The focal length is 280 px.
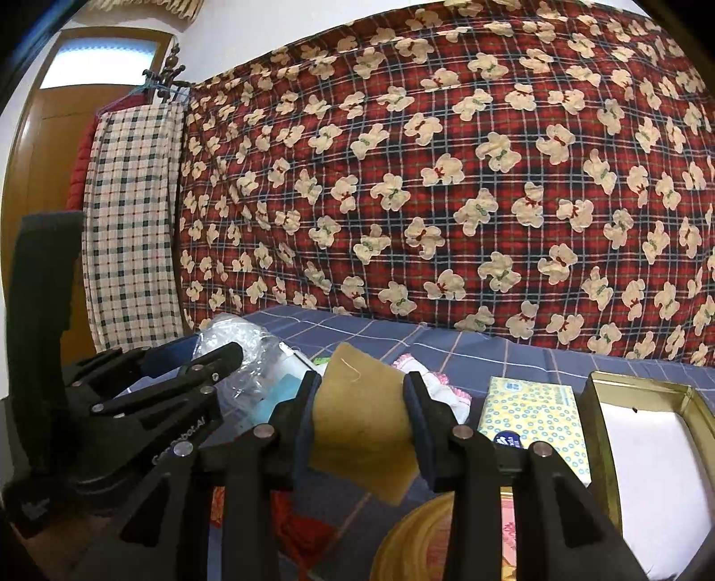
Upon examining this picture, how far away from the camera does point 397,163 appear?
0.446m

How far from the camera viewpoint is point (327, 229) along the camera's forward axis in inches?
21.64

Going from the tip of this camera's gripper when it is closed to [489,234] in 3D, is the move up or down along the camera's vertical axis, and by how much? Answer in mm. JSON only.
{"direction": "up", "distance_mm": 160}

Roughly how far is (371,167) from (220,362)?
0.451 metres

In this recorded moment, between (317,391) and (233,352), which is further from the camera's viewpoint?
(233,352)

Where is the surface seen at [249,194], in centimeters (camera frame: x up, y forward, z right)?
(29.0, 61.7, -28.5)

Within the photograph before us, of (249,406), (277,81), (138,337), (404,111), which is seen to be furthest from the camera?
(138,337)

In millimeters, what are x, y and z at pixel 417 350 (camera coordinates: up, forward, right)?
(-67, 424, 89)

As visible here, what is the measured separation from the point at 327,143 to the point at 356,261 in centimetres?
26.0

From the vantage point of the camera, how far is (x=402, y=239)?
484 mm

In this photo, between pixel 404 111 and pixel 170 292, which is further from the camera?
pixel 170 292

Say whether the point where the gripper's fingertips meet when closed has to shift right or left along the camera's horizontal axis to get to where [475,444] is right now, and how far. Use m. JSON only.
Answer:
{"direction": "right", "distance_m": 0.033}

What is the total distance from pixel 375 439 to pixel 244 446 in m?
0.053

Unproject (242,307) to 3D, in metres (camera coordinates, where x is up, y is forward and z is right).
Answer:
(0.001, 0.778, -0.357)

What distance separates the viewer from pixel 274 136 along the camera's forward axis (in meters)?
0.547

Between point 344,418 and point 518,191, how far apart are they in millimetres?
442

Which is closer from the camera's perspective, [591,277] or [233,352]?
[233,352]

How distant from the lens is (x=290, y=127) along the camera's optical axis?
528mm

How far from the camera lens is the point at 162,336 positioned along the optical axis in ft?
2.681

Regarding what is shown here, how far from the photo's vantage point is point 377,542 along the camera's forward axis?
0.132m

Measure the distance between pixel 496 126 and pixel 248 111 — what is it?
645 millimetres

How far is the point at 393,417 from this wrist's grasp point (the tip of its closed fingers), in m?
0.029

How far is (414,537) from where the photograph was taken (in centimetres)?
9.6

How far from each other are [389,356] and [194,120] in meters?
1.035

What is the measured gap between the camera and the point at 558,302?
0.396 metres

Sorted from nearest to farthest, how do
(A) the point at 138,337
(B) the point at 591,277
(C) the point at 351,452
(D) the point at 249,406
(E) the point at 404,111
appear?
(C) the point at 351,452 → (D) the point at 249,406 → (B) the point at 591,277 → (E) the point at 404,111 → (A) the point at 138,337

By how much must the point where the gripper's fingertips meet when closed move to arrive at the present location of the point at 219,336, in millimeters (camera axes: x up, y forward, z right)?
(16, 52, -105)
